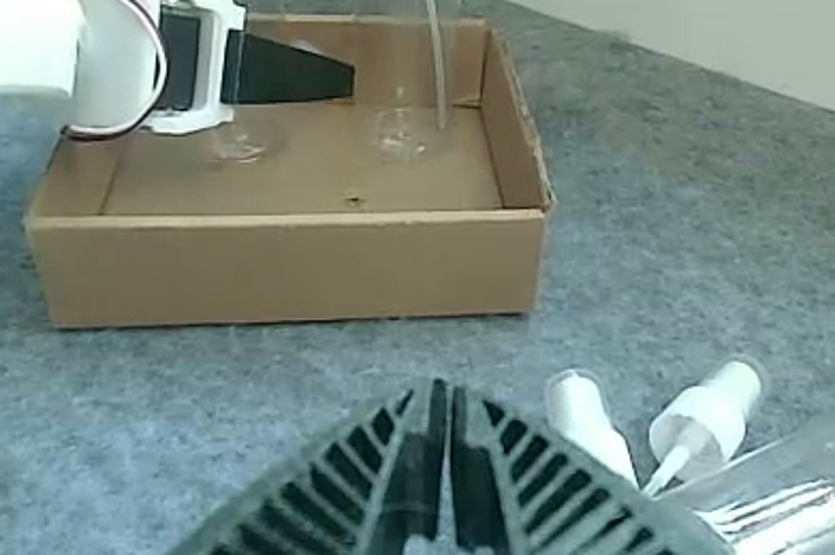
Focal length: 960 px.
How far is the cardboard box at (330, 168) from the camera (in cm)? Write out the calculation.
True size ≈ 16.0 cm
Opposite edges: (44, 179), (543, 160)
Size in pixels = √((543 − 44)² + (179 − 160)²) = 499 px
Distance from the camera = focal length × true size / size in pixels = 960 × 16.0 / 499 = 30.8 cm
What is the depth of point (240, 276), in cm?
29.6
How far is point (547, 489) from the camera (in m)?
0.103
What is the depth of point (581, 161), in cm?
41.4
